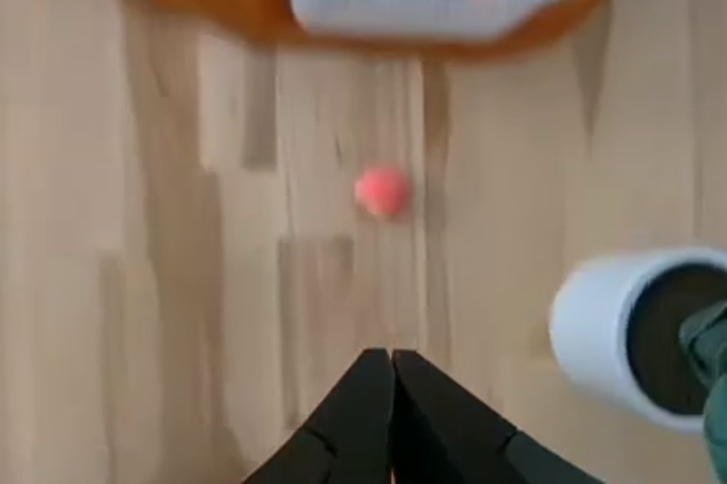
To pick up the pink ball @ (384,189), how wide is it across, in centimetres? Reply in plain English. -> About 3.0 cm, judging by the image.
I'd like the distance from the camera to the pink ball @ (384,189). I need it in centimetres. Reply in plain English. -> Depth: 36.0 cm.
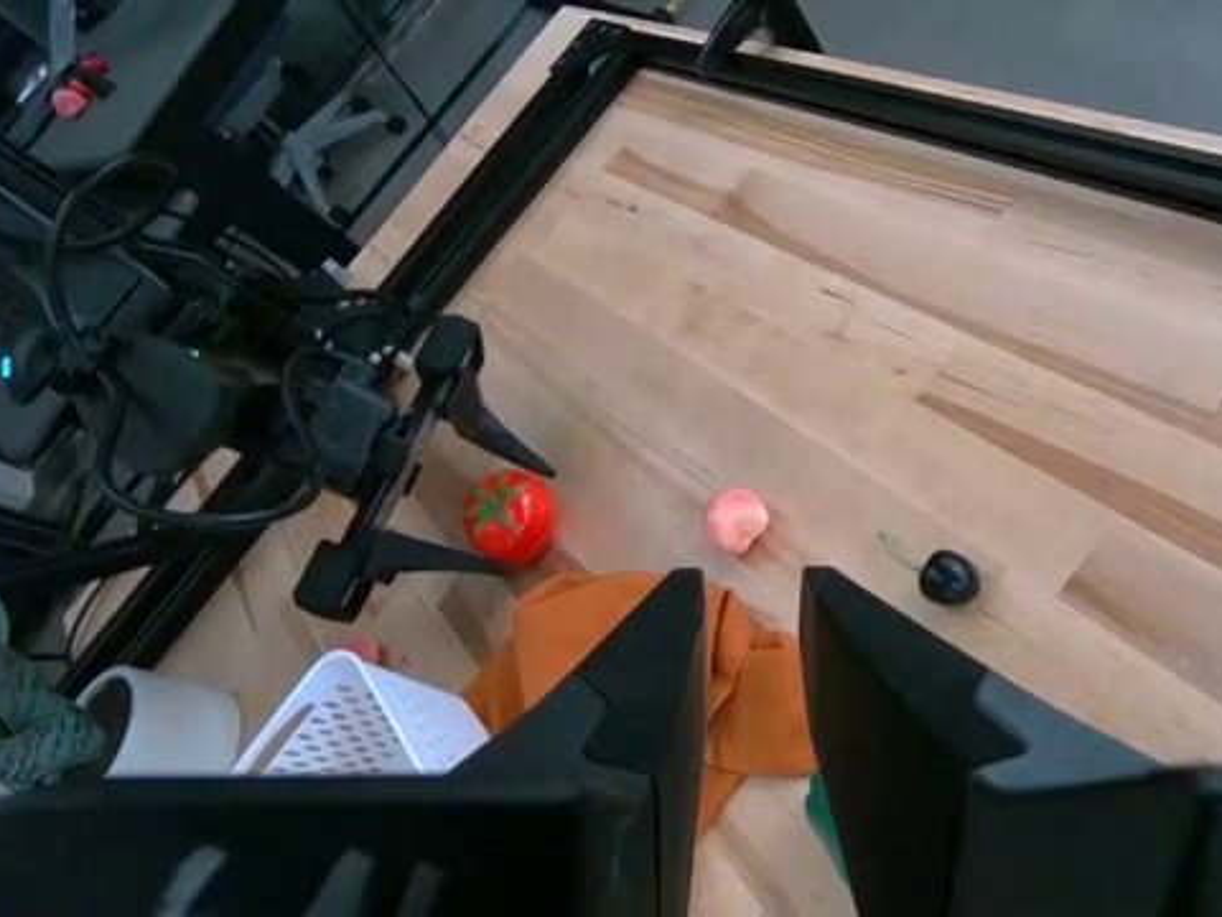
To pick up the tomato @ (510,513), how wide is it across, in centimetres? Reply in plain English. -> About 5.3 cm, judging by the image.
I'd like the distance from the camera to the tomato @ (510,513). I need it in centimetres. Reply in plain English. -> Depth: 47.2 cm.
